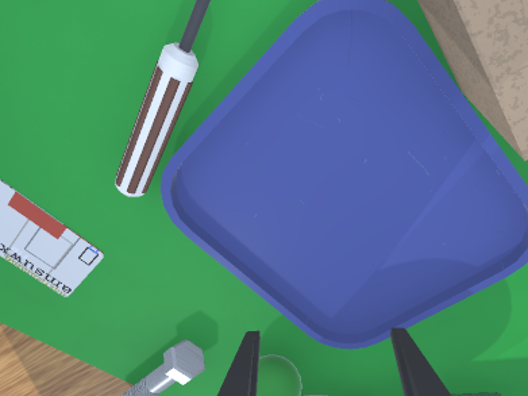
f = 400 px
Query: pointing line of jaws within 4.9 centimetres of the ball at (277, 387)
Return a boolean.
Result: false
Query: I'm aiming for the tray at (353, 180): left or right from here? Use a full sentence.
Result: To line up with the tray at (353, 180), the gripper must shift right.
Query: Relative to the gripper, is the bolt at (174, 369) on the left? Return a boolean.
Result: true
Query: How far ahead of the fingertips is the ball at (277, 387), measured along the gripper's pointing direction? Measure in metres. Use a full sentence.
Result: Along the tool axis, the ball at (277, 387) sits beyond the tool tip by 0.040 metres.
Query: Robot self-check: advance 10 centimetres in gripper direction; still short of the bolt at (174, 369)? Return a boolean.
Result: false
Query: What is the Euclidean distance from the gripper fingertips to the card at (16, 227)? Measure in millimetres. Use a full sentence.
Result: Measured at the fingertips, my distance to the card at (16, 227) is 200 millimetres.
